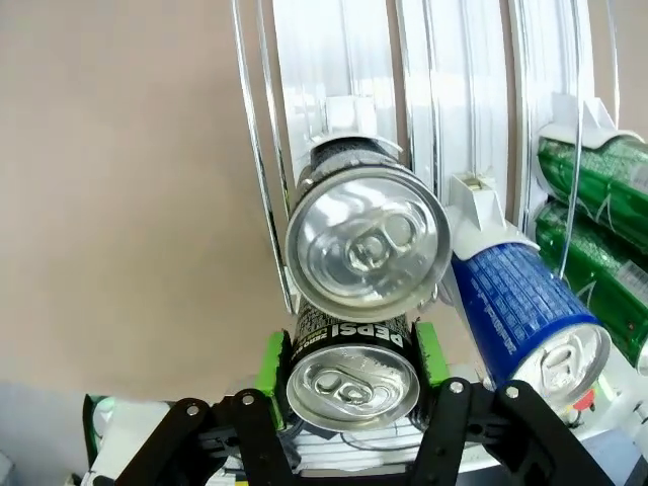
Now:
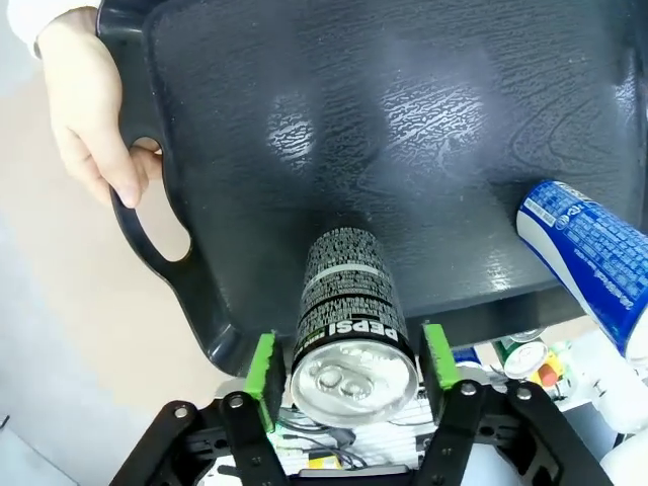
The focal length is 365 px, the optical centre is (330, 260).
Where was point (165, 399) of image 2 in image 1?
[22, 367]
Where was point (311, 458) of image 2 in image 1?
[237, 480]
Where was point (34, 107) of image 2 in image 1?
out of view
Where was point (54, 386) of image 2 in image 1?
out of view
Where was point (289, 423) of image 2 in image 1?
hidden
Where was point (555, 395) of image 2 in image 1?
[567, 422]
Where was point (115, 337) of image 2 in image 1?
out of view
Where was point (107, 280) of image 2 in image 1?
out of view
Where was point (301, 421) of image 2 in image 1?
hidden
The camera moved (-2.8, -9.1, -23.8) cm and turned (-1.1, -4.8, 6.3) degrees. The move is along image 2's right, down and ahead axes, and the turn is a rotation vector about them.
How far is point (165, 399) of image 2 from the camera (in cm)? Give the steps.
Match in image 1: (22, 367)
Lens distortion: too large to triangulate
Estimated depth ≈ 58.5 cm
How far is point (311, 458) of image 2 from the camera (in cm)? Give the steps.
Match in image 1: (237, 480)
Lens distortion: too large to triangulate
Estimated depth ≈ 82.0 cm
